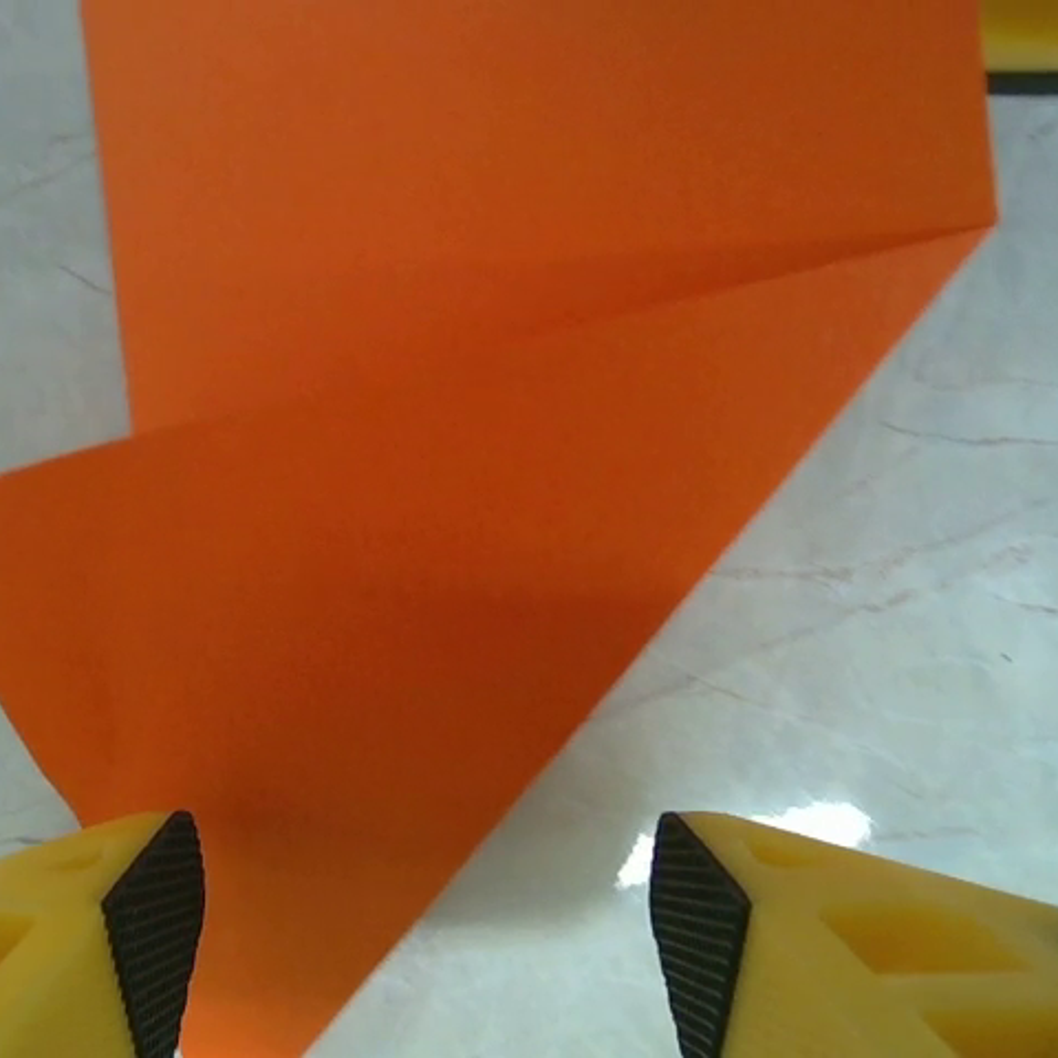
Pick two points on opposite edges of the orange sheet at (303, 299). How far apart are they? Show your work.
Actual size ≈ 10.1 cm
Edge pixels: (99, 130), (673, 605)
Size in the image = √((673 − 99)² + (605 − 130)²) = 745 px
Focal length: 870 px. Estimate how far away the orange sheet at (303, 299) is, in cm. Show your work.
Depth = focal length × actual size ÷ size in the image = 870 × 10.1 ÷ 745 = 11.8 cm
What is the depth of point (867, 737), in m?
0.13
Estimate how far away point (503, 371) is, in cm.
11.7
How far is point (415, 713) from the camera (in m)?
0.12
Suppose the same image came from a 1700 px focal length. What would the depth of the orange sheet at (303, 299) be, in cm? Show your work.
Depth = focal length × actual size ÷ size in the image = 1700 × 10.1 ÷ 745 = 23.0 cm
